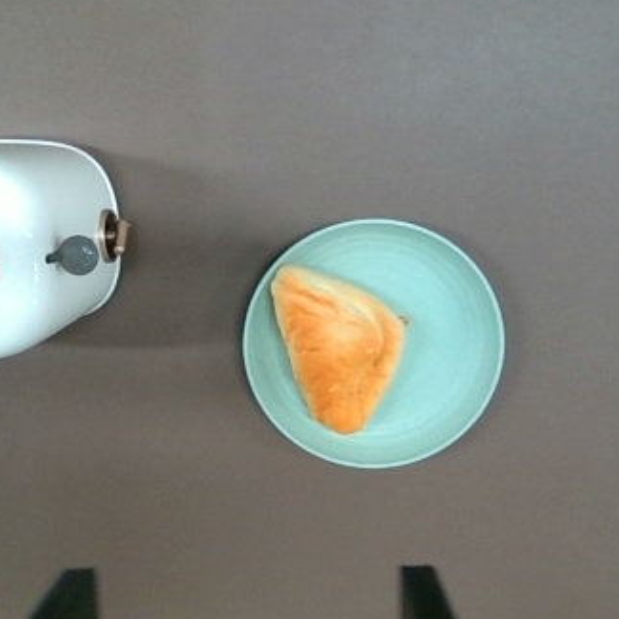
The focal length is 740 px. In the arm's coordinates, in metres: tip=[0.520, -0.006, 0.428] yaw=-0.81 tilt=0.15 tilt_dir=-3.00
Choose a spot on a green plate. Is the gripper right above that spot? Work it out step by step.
Green plate: pixel (455, 276)
Where the gripper would land: (336, 258)
Offset right in the picture ~ 0.090 m
Offset up in the picture ~ -0.015 m
Picture right, in the arm's axes = (cos(yaw), sin(yaw)) = (cos(-0.81), sin(-0.81)) = (0.689, -0.724)
Picture up, in the arm's axes = (-sin(yaw), cos(yaw)) = (0.724, 0.689)
Move = offset right * picture right + offset up * picture up = 0.090 * (0.689, -0.724) + (-0.015) * (0.724, 0.689) = (0.051, -0.075) m
Goal = tip + move = (0.520, -0.006) + (0.051, -0.075) = (0.571, -0.081) m
Distance to move = sqrt(0.051**2 + (-0.075)**2) = 0.091 m
Lined up (within 0.02 m)? 0.091 >= 0.02, so no
